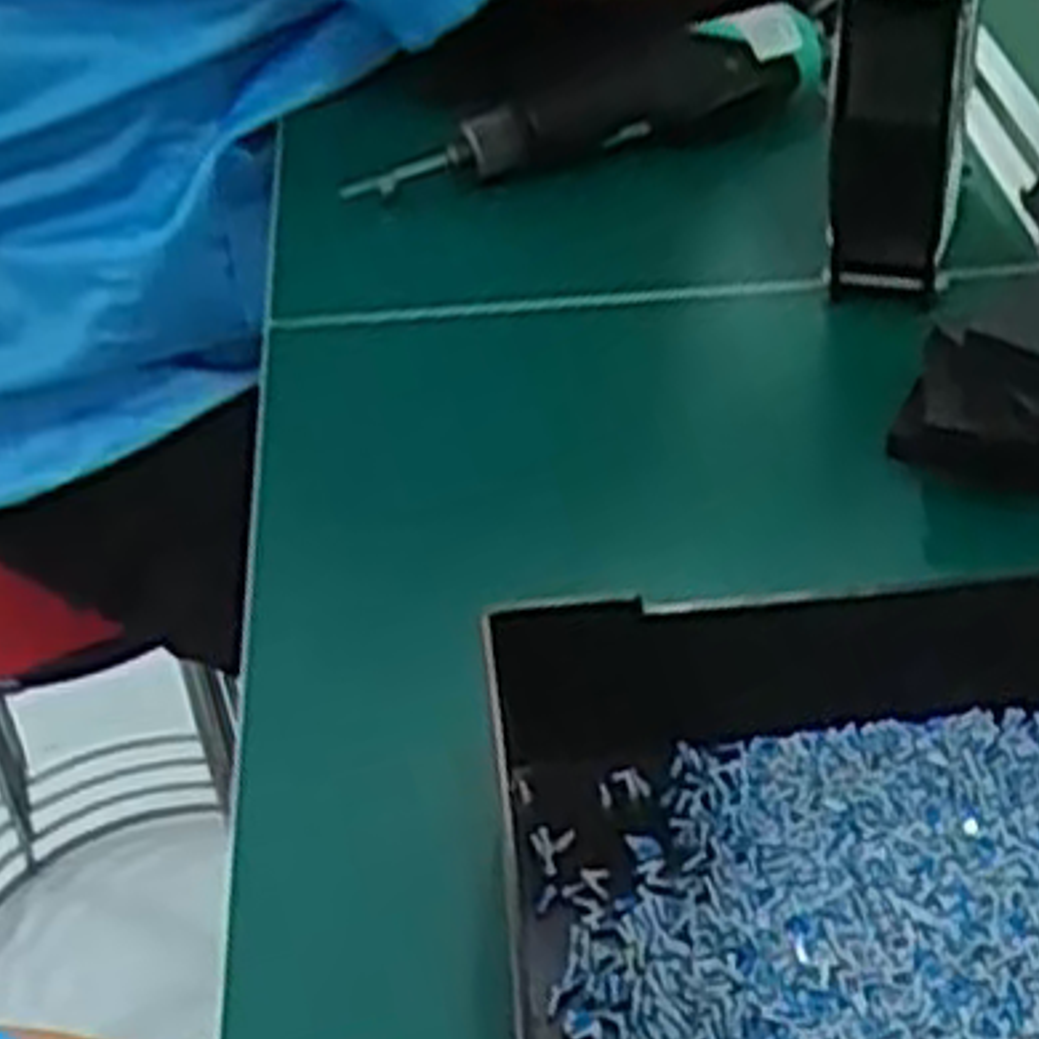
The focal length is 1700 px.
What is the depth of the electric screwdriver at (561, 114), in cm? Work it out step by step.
Opposite edges: (348, 199), (799, 13)
Physical size across the view ≈ 21.5 cm
Size in the image = sqrt((799 - 348)^2 + (199 - 13)^2) = 488 px
Distance from the camera = focal length * physical size / size in the image = 1700 * 21.5 / 488 = 74.9 cm
